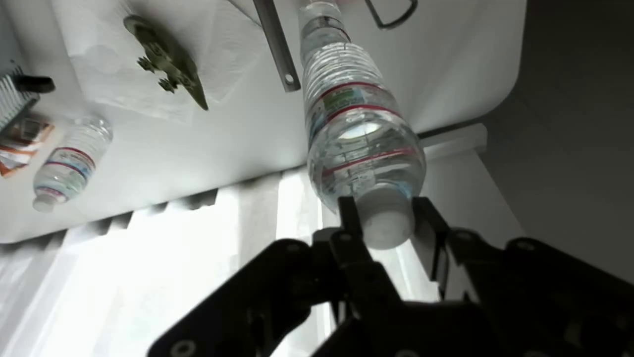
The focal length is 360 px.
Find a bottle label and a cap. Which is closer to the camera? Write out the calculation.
Bottle label: pixel (71, 157), depth ≈ 56.4 cm
Cap: pixel (384, 206), depth ≈ 15.7 cm
Comparison: 15.7 < 56.4
Answer: cap
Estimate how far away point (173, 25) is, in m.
0.550
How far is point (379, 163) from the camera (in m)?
0.177
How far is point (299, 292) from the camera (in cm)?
11.8
